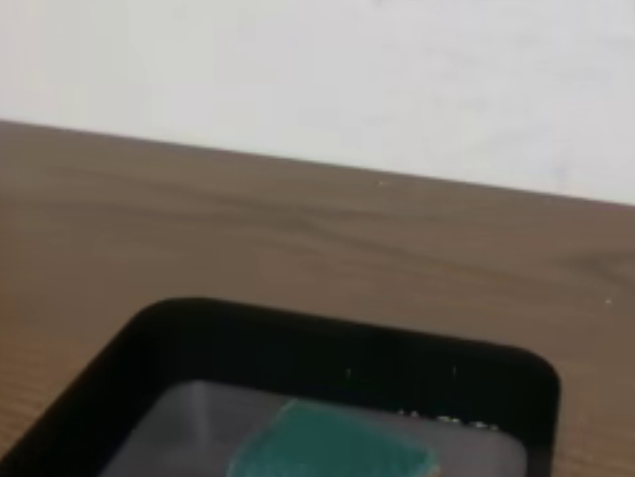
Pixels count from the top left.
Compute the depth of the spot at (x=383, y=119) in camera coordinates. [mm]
618 mm from the camera.

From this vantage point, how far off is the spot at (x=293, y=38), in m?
Maybe 0.614 m.

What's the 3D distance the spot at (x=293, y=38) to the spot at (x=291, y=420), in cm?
About 35.2 cm.

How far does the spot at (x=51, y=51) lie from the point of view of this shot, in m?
0.689 m.

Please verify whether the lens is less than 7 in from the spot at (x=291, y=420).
no

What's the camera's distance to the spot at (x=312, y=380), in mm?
Roughly 389 mm from the viewpoint.

